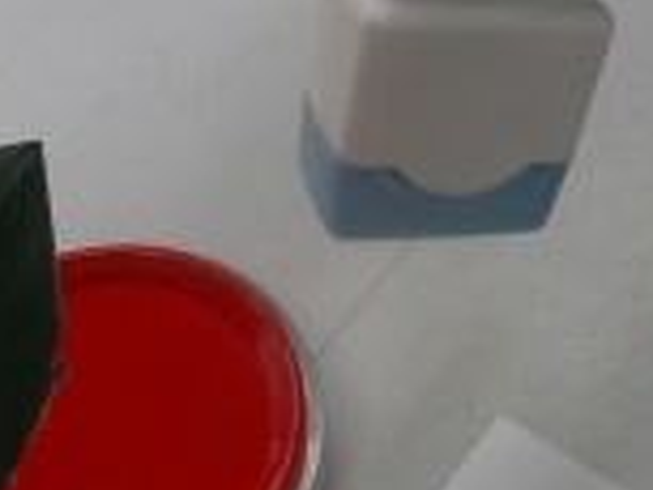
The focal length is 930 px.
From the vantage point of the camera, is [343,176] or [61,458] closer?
[343,176]

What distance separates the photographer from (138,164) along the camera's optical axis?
21.6cm

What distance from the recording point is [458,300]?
7.36 inches

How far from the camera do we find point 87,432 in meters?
0.161

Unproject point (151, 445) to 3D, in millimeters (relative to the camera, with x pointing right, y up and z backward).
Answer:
(-30, -35, -159)

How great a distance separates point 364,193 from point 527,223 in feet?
0.063

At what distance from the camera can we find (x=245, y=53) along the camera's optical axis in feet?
0.774

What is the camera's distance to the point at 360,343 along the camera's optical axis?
182mm

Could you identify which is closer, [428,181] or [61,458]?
[428,181]

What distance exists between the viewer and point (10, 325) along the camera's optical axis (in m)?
0.094

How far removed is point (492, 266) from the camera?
191mm

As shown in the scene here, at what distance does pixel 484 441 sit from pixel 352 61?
0.106m

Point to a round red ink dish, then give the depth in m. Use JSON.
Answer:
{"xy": [151, 441], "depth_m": 0.159}

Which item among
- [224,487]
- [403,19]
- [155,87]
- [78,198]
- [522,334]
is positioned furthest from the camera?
[155,87]

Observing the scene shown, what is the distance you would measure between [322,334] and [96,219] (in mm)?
60

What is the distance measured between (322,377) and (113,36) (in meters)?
0.117

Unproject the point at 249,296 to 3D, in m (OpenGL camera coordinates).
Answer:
(-0.014, -0.010, -0.172)

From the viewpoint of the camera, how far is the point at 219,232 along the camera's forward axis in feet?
0.663
